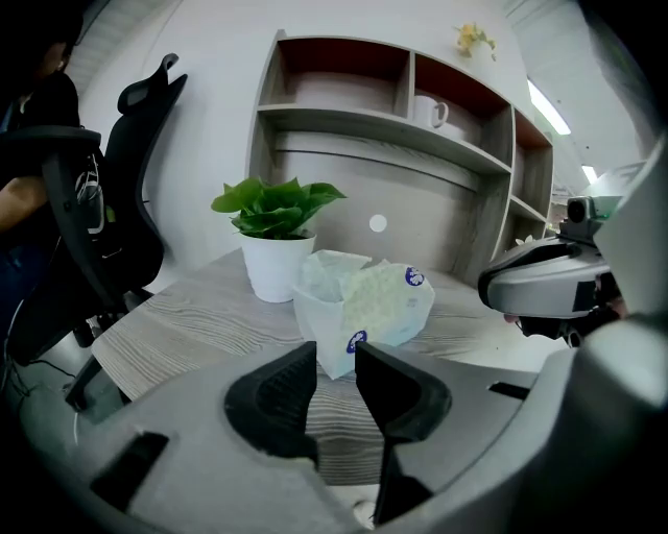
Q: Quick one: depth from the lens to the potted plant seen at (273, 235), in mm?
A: 194 mm
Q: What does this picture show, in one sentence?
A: It shows a wide-angle view from a gripper facing a table with a potted plant and a soft package in front of a shelf unit.
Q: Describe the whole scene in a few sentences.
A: A gripper with black fingers points at a wood-grain table holding a leafy plant in a white pot and a soft white and pale green package. Behind them is a grey shelf unit with a white mug in one compartment. A person sits by a black office chair on the left, and another robot gripper is visible on the right.
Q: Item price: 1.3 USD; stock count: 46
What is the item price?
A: 1.3 USD
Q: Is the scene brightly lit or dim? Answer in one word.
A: Bright
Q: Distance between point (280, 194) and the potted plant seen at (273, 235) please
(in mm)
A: 52 mm
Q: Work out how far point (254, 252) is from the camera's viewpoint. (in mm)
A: 180 mm
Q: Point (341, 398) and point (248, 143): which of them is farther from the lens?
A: Point (248, 143)
